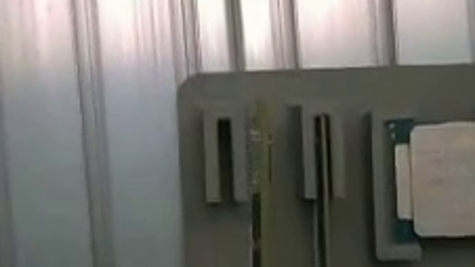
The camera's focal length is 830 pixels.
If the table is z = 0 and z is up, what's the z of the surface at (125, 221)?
Its height is 0.0 cm.
